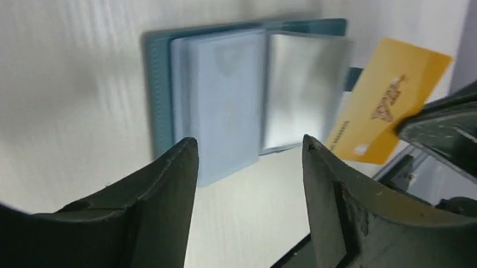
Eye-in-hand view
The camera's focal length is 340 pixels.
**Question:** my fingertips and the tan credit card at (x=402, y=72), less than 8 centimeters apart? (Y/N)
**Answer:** N

